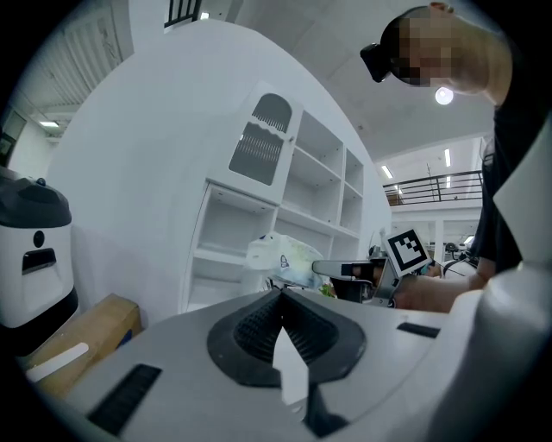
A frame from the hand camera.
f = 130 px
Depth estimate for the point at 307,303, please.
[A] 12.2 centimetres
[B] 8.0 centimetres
B
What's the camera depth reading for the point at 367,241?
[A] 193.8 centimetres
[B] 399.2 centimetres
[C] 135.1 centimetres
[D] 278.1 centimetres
C
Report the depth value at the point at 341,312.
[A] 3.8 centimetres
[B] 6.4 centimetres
B
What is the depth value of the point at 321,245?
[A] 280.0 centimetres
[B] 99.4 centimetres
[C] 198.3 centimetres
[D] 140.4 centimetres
B
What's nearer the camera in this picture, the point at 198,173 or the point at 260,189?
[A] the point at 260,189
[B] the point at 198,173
A
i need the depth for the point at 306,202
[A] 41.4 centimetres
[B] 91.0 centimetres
B
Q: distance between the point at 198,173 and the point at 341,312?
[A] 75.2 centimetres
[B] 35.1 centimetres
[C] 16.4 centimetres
A
